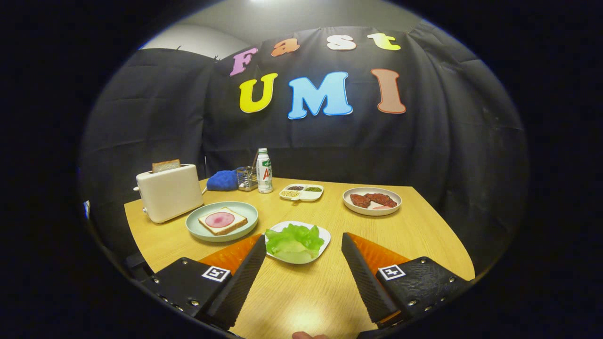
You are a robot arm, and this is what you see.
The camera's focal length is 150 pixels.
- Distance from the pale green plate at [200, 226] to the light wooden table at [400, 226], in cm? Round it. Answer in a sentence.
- A straight line from the light wooden table at [400, 226] to the pale green plate at [200, 226] would be 52 cm long.
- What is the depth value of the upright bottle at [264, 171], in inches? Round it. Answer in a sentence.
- In this image, the depth of the upright bottle at [264, 171] is roughly 24 in.
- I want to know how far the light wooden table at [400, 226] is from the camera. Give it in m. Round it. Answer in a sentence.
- Looking through the camera, the light wooden table at [400, 226] is about 0.32 m away.
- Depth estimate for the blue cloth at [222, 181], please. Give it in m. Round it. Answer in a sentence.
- The blue cloth at [222, 181] is at a depth of 0.63 m.
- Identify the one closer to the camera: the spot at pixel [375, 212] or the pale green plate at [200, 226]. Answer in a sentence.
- Depth-wise, of the spot at pixel [375, 212] and the pale green plate at [200, 226], the nearer is the pale green plate at [200, 226].
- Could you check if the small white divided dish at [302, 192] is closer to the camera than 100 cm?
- yep
